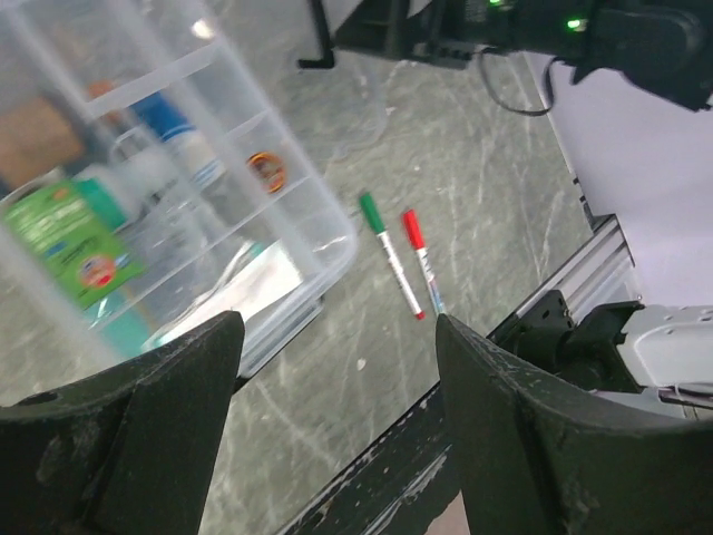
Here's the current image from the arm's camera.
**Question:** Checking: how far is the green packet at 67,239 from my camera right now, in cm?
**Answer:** Around 20.3 centimeters.

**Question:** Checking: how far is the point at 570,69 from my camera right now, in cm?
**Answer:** Around 60.7 centimeters.

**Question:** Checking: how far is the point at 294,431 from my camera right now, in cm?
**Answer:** Around 38.6 centimeters.

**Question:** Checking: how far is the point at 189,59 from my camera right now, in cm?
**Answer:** Around 23.7 centimeters.

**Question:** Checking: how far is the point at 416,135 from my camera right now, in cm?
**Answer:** Around 48.0 centimeters.

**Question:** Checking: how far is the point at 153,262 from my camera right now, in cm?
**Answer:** Around 32.9 centimeters.

